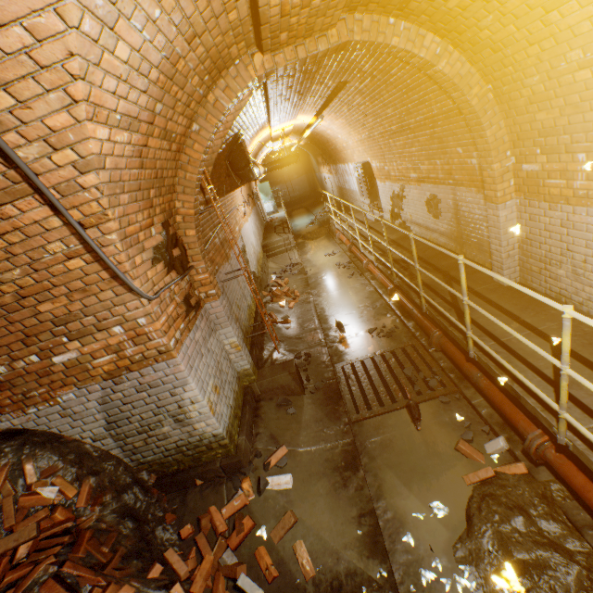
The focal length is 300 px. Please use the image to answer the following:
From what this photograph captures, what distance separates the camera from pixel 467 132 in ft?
14.3

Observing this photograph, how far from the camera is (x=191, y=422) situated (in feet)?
11.5

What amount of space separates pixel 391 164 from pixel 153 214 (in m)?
6.65

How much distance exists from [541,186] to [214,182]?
5.30 meters

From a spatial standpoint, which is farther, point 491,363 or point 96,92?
point 491,363

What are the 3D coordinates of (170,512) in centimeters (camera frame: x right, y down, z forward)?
(-154, 264, 361)

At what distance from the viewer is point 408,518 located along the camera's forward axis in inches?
124

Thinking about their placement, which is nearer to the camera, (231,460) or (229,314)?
(231,460)

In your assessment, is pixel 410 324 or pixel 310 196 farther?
pixel 310 196

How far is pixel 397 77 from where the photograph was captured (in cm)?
455

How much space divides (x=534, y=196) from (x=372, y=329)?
3547 millimetres

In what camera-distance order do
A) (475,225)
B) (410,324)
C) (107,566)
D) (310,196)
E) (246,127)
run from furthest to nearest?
(310,196), (246,127), (410,324), (475,225), (107,566)

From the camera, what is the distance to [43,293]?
2.61 meters

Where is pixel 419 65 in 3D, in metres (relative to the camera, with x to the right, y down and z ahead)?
(1.45, -2.74, 3.51)

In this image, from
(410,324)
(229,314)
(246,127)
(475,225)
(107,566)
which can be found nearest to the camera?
(107,566)

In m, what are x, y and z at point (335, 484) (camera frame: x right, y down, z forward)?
(0.48, 2.27, 3.58)

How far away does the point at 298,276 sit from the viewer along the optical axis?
10.4m

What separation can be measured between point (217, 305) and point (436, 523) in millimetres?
3647

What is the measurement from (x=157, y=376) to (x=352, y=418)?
2.83m

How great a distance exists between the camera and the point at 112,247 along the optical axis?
243 centimetres

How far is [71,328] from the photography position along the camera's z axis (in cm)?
286

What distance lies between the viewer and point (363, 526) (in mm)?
3109

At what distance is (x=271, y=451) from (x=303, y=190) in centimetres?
2504
